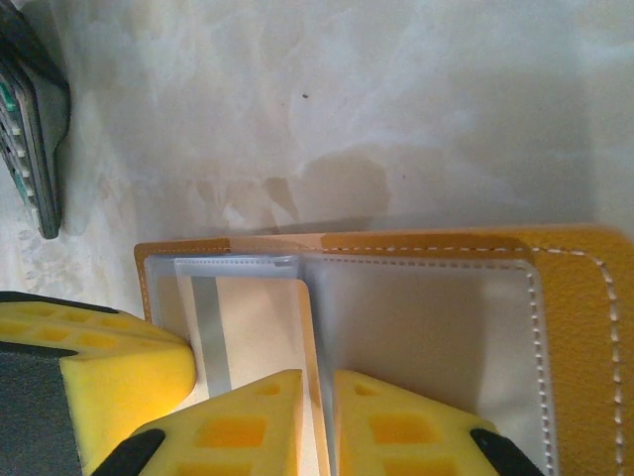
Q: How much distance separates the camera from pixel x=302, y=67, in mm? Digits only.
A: 93
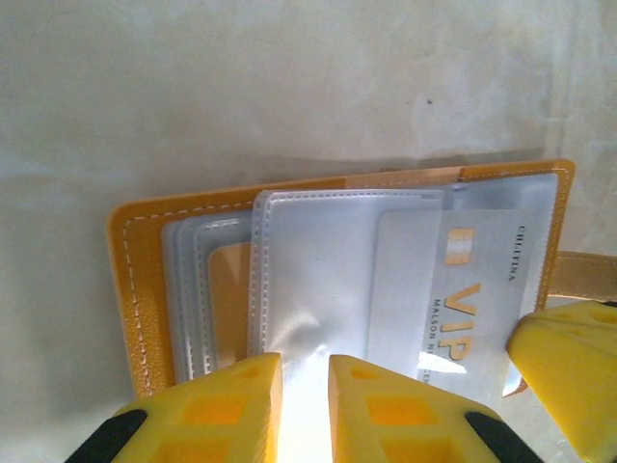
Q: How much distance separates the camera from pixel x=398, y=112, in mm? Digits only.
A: 108
